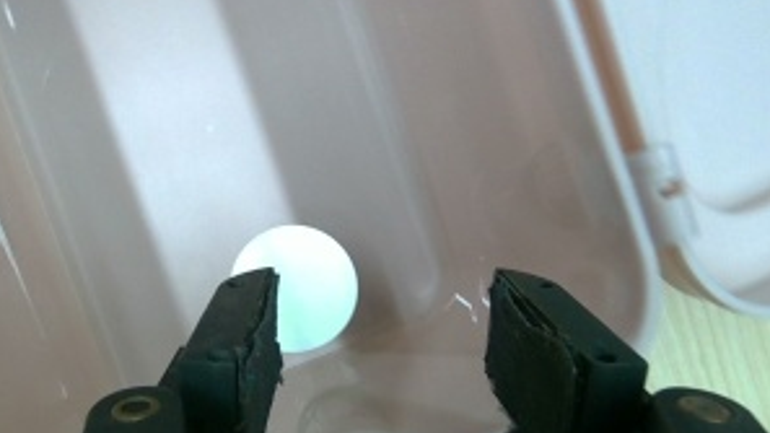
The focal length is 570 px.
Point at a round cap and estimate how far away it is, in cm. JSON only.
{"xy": [304, 283], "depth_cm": 17.3}
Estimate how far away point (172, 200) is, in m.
0.23
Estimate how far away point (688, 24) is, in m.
0.14
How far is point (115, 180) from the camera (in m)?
0.22
